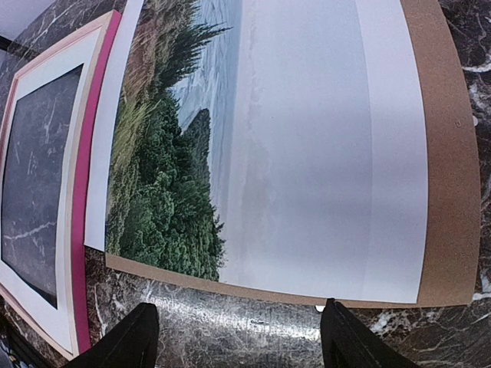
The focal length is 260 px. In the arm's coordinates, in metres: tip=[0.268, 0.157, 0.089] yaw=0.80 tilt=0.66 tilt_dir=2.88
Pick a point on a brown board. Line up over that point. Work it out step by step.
Brown board: pixel (454, 188)
Spot straight below the gripper: (281, 276)
Offset right in the picture ~ 0.117 m
Offset up in the picture ~ 0.053 m
Picture right, in the arm's axes = (cos(yaw), sin(yaw)) = (cos(0.80), sin(0.80)) = (0.697, 0.717)
Picture up, in the arm's axes = (-sin(yaw), cos(yaw)) = (-0.717, 0.697)
Move = offset right * picture right + offset up * picture up = 0.117 * (0.697, 0.717) + 0.053 * (-0.717, 0.697) = (0.044, 0.121) m
Goal = tip + move = (0.268, 0.157) + (0.044, 0.121) = (0.312, 0.278) m
Distance to move = sqrt(0.044**2 + 0.121**2) = 0.129 m
Lined up before the move (within 0.02 m)? 0.129 >= 0.02, so no
